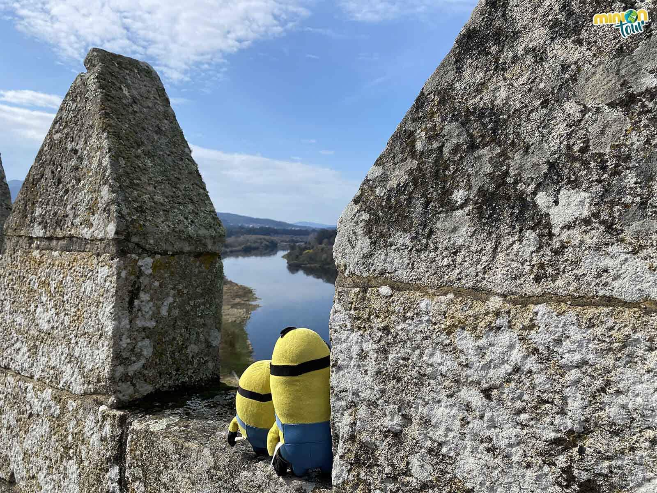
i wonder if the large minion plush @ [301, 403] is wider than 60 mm yes
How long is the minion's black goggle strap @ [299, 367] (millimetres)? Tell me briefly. The longest visible dimension of the minion's black goggle strap @ [299, 367] is 108 mm.
